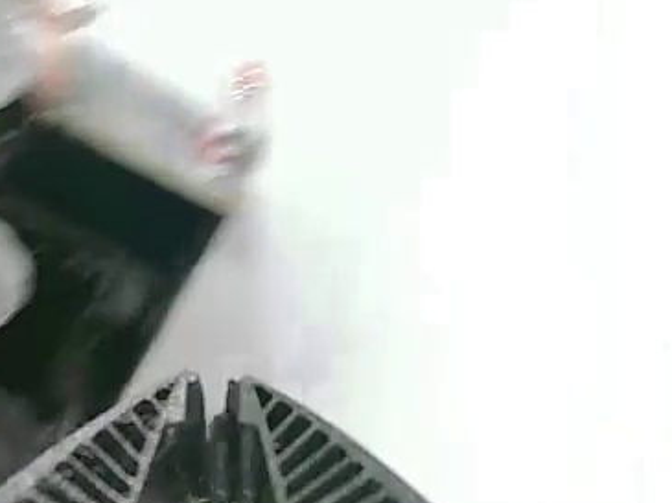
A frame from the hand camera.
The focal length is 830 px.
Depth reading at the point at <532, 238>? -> 106.1 cm
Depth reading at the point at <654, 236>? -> 87.9 cm
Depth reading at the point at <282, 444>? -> 11.6 cm
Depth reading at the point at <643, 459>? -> 75.0 cm
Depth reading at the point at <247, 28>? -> 186.7 cm
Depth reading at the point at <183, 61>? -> 188.8 cm
